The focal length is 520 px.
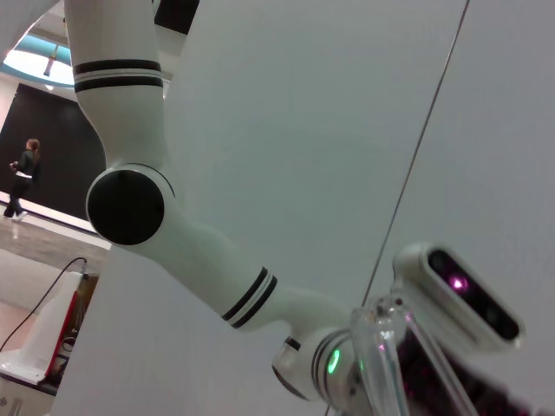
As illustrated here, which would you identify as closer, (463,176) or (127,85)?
(127,85)

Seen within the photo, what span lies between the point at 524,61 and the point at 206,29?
1.567ft

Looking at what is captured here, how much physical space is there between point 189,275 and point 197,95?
41.6 centimetres

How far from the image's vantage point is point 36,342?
7.080 ft

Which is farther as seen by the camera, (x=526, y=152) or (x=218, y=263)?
(x=526, y=152)

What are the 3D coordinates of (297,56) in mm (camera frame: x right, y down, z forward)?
(21, -233, 801)

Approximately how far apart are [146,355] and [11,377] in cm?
167.2

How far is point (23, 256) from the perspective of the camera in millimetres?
4475

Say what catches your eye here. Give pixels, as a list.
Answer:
- glasses [381,364]

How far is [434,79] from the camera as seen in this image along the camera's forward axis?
790mm

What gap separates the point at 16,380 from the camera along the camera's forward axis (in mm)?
2147

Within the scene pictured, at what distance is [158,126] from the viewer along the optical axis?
18.10 inches

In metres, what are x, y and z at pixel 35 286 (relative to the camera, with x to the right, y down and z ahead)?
(-1.887, 0.585, 4.033)

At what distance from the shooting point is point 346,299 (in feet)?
2.56

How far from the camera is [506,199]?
77.1 centimetres

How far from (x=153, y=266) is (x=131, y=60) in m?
0.44

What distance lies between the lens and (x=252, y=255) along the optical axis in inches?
31.26
